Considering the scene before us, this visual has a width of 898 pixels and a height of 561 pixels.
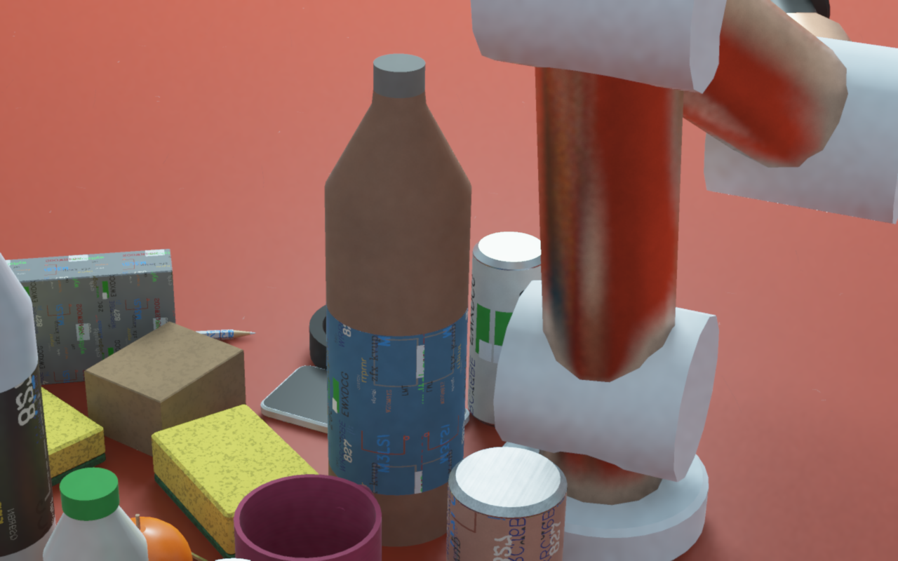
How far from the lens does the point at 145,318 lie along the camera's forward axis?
1.217 meters

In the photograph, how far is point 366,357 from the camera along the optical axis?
1002mm

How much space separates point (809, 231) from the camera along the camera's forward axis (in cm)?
148.3

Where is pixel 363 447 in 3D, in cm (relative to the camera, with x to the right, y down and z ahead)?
(-5.3, 10.4, 103.3)

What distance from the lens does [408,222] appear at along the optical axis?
957 mm

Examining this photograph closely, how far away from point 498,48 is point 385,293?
180mm

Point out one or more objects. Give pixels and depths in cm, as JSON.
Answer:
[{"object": "bottle", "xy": [398, 306], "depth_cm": 98.1}, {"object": "box", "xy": [163, 384], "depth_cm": 113.8}]

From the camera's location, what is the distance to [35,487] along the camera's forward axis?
980 mm

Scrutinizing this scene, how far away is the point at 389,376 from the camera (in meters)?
1.004

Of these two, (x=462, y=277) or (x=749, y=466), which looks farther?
(x=749, y=466)

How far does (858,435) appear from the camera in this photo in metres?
1.191

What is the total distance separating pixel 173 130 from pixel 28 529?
73.2 centimetres

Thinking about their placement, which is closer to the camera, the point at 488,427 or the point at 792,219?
the point at 488,427

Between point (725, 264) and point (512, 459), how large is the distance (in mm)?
539

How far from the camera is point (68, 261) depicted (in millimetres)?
1213

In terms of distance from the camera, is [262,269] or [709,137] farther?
[262,269]

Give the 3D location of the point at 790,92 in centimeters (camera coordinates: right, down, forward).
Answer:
(19.2, -10.6, 93.8)

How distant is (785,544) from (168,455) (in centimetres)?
40.4
